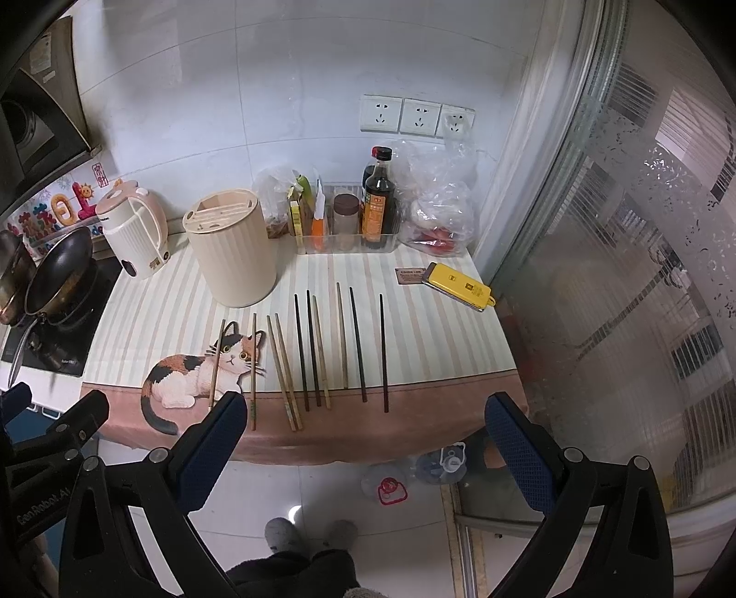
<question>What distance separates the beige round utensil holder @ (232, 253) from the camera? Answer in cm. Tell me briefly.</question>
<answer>From the lens, the beige round utensil holder @ (232, 253) is about 44.3 cm away.</answer>
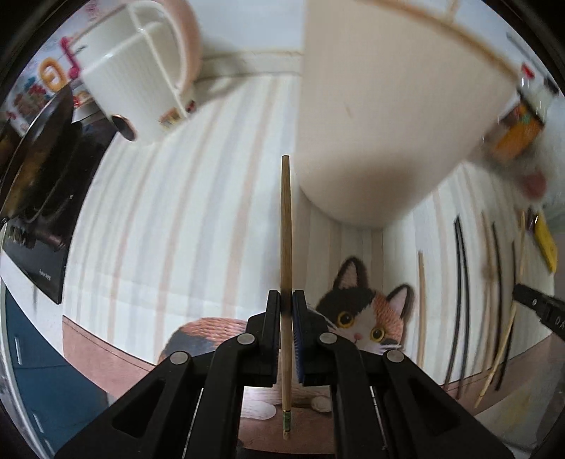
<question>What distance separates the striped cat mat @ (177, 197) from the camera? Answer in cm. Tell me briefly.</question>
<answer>From the lens, the striped cat mat @ (177, 197) is about 24.3 cm away.</answer>
